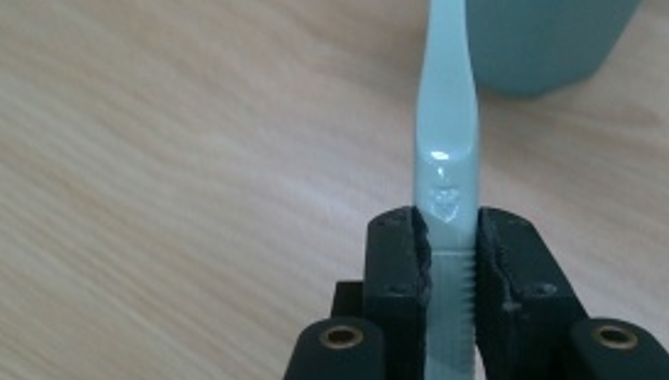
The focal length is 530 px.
What is the depth value of the surface at (x=283, y=33) in centimeters? Answer in a sentence. From where the picture was taken, the surface at (x=283, y=33) is about 25.3 cm away.
Which is the more faraway one, the cup near (x=552, y=6) or the toothbrush near (x=444, y=116)? Answer in a sentence. Measured from the camera, the farther of the cup near (x=552, y=6) and the toothbrush near (x=444, y=116) is the cup.
What's the camera's distance to the surface at (x=332, y=283) in centimeters? Answer in a sentence. Along the camera's viewing axis, the surface at (x=332, y=283) is 19.8 cm out.
How much farther away does the surface at (x=143, y=121) sit than the surface at (x=611, y=324) in centimeters? Answer in a sentence. The surface at (x=143, y=121) is more remote from the camera than the surface at (x=611, y=324) by 17.8 cm.
